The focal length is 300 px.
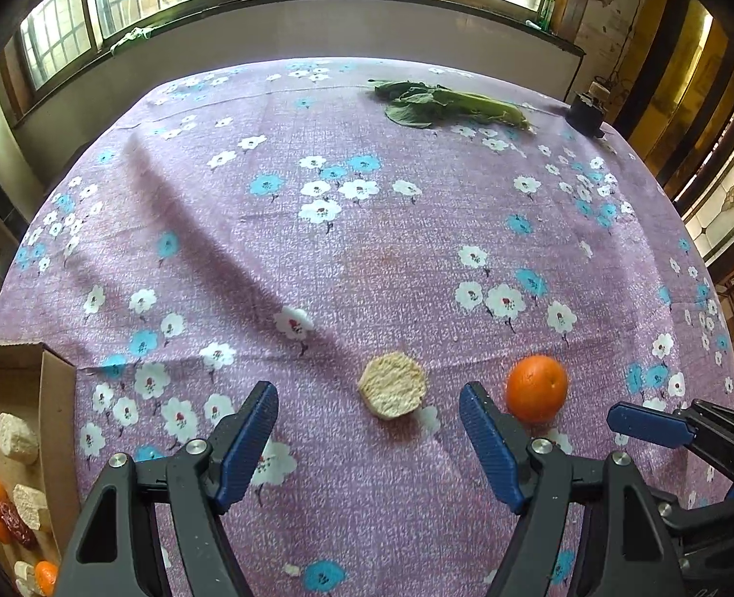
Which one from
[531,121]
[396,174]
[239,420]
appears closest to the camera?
[239,420]

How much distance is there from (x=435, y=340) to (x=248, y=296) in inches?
3.97

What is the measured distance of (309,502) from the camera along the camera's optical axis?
4.37 inches

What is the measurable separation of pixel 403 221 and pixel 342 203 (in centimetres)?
4.4

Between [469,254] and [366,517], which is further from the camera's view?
[469,254]

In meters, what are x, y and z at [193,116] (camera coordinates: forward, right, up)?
(0.271, -0.213, 0.224)

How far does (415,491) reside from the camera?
4.55 inches

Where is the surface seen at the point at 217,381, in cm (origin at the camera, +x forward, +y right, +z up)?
(13.5, -7.7, -4.2)

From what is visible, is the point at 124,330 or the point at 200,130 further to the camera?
the point at 200,130

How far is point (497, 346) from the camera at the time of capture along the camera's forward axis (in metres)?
0.154

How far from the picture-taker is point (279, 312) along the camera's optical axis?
0.464 ft

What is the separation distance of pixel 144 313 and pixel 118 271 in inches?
2.09

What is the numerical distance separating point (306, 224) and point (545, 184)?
22.4cm

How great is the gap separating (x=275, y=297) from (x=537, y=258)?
17.5cm

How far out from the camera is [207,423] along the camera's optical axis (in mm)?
125

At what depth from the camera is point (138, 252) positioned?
17.3 centimetres

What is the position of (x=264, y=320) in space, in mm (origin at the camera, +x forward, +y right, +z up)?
(148, -53, -11)

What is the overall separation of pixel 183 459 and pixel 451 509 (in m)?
0.117

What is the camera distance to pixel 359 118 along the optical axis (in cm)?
26.0

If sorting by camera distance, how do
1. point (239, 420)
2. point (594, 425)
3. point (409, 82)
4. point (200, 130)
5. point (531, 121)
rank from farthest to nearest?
1. point (531, 121)
2. point (409, 82)
3. point (200, 130)
4. point (594, 425)
5. point (239, 420)

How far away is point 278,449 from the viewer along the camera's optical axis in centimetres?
12.2

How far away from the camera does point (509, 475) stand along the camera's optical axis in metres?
0.064

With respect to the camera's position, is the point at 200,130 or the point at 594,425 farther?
the point at 200,130
